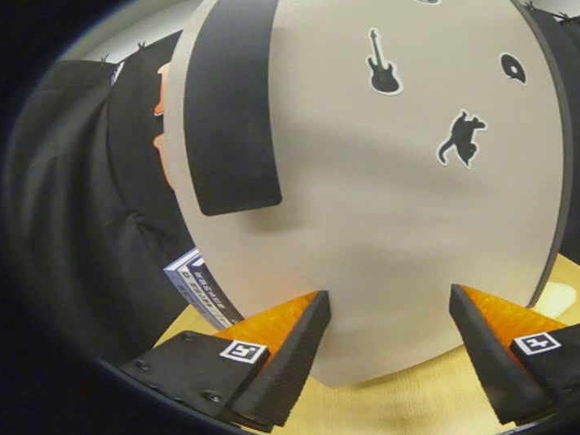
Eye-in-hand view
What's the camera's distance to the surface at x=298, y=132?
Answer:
14.8 centimeters
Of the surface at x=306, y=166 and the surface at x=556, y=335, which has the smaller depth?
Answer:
The surface at x=556, y=335
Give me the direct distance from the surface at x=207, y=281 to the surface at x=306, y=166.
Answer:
39.6 centimeters
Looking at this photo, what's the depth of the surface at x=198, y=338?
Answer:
10.1 centimeters
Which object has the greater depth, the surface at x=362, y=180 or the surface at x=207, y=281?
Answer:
The surface at x=207, y=281
